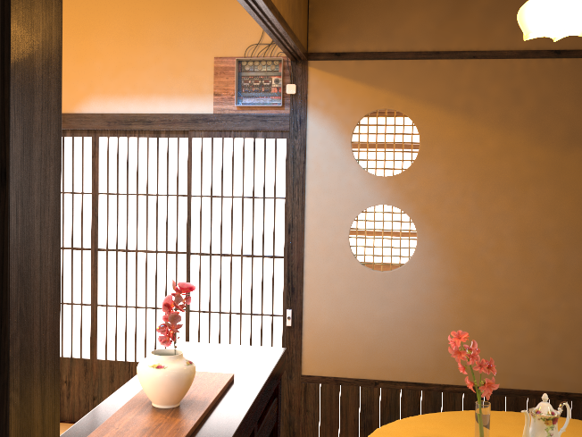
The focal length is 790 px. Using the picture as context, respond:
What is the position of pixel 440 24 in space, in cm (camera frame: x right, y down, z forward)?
(91, -118, 488)

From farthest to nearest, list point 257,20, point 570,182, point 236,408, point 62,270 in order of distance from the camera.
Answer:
1. point 62,270
2. point 570,182
3. point 257,20
4. point 236,408

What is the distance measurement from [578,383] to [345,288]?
1496mm

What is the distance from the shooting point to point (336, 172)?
501 centimetres

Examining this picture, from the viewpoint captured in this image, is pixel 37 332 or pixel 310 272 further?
pixel 310 272

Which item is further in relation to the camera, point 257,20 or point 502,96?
point 502,96

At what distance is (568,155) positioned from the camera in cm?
484

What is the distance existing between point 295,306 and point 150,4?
2.17 meters

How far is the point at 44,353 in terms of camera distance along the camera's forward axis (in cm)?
124

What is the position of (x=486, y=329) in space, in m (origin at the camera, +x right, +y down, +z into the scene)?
(1.20, 0.68, 4.95)

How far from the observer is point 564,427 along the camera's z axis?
303 cm

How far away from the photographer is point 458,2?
4863mm

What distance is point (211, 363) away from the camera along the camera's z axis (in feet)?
10.4

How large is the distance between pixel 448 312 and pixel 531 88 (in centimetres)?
144

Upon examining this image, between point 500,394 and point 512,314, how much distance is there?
50 centimetres

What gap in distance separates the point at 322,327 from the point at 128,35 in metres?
2.28

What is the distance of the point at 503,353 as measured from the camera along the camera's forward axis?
4.95 m

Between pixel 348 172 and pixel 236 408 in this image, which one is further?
pixel 348 172

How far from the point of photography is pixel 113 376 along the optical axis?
17.5 feet

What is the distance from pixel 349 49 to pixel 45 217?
395 centimetres

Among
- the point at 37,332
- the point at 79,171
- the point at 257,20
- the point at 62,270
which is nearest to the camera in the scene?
the point at 37,332

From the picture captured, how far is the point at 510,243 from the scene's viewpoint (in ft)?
16.1

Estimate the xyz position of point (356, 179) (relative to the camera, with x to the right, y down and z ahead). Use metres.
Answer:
(0.41, -0.25, 5.00)
